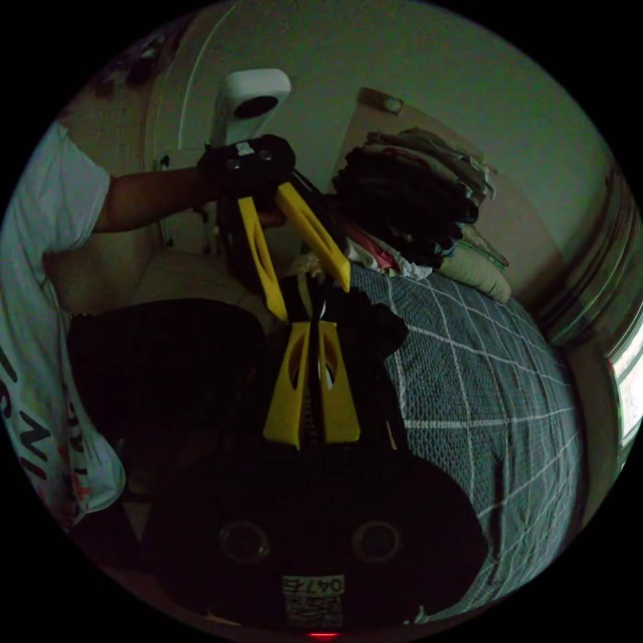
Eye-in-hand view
Prompt: Report the point-to-point distance between pixel <383, 282> and pixel <207, 214>. Report lengths in cm.
Response: 134.7 centimetres

Prompt: Report the point-to-point distance between pixel <409, 256> and pixel <417, 315>. Report lengths in cm.
Response: 18.1 centimetres

Prompt: Report the point-to-point distance between pixel <423, 216> and pixel <284, 241>. Report lengths in cm.
Response: 106.3 centimetres

